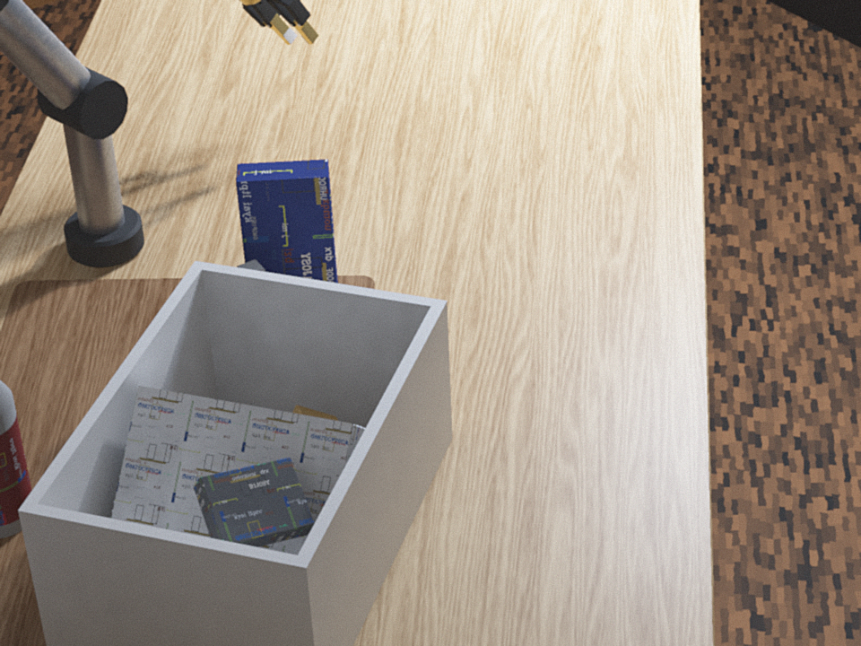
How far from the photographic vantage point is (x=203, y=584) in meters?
1.71

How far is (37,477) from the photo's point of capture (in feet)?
6.62

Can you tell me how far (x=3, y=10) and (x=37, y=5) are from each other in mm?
2735

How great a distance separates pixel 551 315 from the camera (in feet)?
7.23

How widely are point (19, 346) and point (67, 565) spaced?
50.1cm

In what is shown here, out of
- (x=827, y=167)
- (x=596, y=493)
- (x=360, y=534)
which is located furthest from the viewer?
(x=827, y=167)

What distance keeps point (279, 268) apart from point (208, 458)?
0.38 m

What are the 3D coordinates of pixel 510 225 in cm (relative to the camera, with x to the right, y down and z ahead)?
(9.2, -11.2, 234.5)

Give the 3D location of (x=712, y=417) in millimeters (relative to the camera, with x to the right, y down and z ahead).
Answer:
(475, 159, 3437)

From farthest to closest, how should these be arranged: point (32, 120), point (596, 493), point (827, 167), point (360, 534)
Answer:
point (32, 120), point (827, 167), point (596, 493), point (360, 534)

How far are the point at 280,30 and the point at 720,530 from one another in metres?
1.20

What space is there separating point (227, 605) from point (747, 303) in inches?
84.01

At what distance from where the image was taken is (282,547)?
5.913 ft

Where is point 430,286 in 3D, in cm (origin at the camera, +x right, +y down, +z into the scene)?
(0.0, -4.0, 225.4)

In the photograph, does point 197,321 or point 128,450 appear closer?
point 128,450

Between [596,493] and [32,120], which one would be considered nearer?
[596,493]

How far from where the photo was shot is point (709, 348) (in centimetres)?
359.0

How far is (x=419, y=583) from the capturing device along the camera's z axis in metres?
1.88

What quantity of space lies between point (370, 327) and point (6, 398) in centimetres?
35.1

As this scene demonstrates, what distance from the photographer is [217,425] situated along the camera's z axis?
1835 millimetres

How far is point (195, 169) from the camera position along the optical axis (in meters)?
2.47

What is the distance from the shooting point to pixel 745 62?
14.412ft
